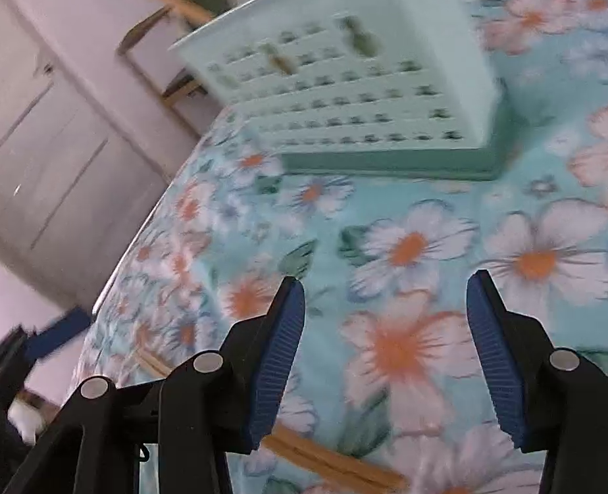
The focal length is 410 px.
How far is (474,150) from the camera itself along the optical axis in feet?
0.63

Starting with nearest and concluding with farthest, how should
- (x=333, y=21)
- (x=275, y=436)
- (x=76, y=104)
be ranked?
(x=333, y=21)
(x=275, y=436)
(x=76, y=104)

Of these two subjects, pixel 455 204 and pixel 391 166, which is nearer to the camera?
pixel 455 204

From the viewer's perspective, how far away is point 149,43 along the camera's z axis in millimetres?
1565

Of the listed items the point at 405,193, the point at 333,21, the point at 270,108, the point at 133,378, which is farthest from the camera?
the point at 133,378

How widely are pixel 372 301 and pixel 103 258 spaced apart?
1.90m

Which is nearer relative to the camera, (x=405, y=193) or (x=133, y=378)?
(x=405, y=193)

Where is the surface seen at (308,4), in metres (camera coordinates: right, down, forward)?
(-0.002, -0.104, 0.154)

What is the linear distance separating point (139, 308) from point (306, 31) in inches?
10.72

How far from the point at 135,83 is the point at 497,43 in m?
1.78

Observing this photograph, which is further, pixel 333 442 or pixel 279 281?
pixel 279 281

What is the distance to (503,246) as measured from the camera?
16.8 cm

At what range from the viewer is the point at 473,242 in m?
0.18

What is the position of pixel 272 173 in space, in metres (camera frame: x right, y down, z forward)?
(-0.027, -0.060, 0.332)

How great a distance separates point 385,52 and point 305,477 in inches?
7.68

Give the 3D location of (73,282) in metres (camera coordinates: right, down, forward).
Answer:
(-1.106, 0.205, 1.705)

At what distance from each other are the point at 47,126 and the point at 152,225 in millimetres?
1577

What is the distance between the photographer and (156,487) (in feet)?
0.71

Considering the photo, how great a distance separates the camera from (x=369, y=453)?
0.16 m

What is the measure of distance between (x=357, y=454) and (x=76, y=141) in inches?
76.02

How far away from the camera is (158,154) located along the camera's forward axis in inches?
72.63

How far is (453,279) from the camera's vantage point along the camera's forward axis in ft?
0.58

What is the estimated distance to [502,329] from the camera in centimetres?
8.4
